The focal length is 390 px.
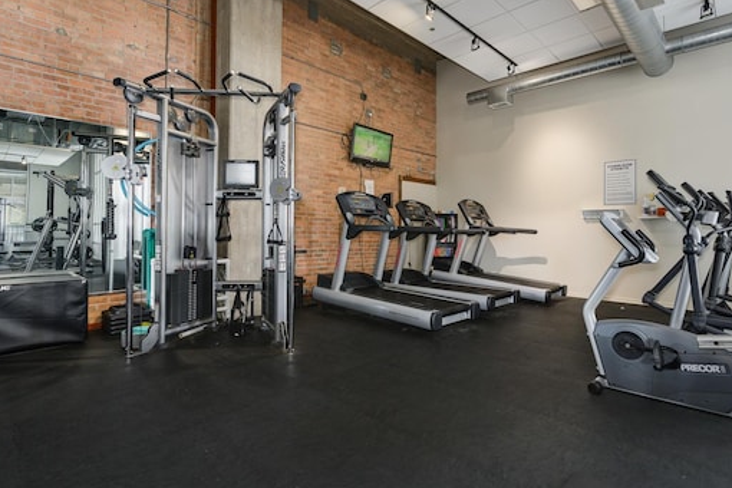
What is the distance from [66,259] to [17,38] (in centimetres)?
216

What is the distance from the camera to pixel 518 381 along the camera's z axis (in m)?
2.90

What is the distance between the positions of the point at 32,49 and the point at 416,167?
5.93m

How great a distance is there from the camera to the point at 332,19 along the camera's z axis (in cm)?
635

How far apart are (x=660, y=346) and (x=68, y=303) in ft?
15.4

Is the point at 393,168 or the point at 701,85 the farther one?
the point at 393,168

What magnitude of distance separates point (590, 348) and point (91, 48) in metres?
5.86

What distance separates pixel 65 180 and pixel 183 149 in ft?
4.06

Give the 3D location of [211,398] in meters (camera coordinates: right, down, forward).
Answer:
(-0.99, 0.99, 2.62)

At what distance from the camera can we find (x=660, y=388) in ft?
8.16

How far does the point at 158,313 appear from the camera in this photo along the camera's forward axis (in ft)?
11.5

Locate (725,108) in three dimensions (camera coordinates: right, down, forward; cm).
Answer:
(480, -181, 500)

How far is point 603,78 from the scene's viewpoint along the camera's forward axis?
5.98 metres

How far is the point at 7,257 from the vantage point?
3822 mm

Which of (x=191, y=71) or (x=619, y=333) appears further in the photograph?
(x=191, y=71)

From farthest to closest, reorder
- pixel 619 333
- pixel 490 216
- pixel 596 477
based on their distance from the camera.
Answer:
pixel 490 216, pixel 619 333, pixel 596 477

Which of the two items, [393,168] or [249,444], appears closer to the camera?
[249,444]

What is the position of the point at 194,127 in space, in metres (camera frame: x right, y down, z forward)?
(-2.09, -1.44, 4.79)

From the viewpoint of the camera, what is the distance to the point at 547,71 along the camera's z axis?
20.7ft

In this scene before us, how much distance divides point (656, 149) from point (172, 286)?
6551 millimetres

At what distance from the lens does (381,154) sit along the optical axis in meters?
7.08

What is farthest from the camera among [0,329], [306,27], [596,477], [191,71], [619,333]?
[306,27]

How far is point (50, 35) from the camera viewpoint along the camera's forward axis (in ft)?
12.8
